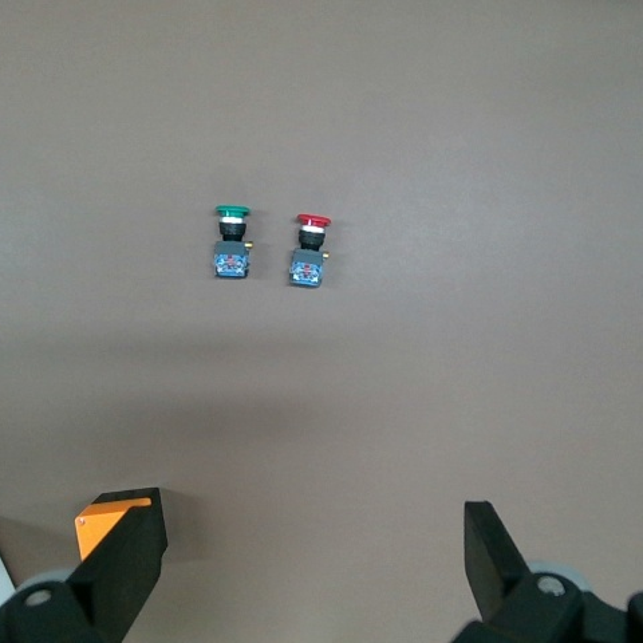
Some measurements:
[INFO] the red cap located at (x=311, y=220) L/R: Left.
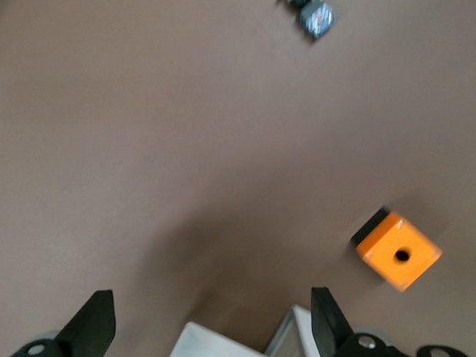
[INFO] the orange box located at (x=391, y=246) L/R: Right.
